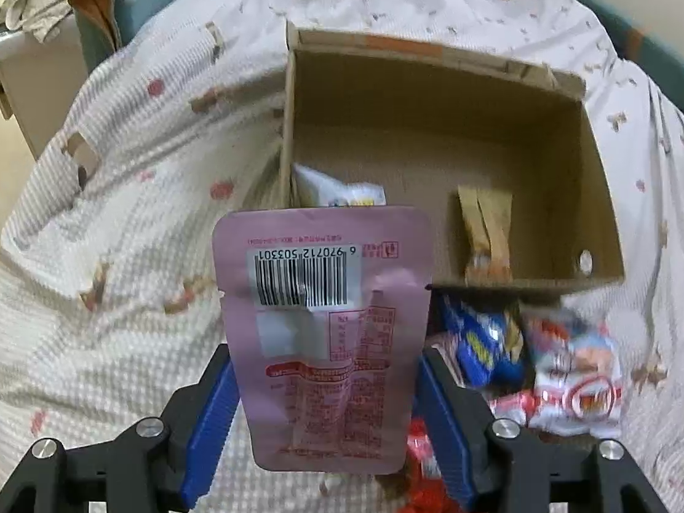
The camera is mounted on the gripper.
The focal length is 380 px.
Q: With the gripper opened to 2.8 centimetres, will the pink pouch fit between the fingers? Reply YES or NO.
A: NO
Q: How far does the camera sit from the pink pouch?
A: I'd say 10.2 centimetres.
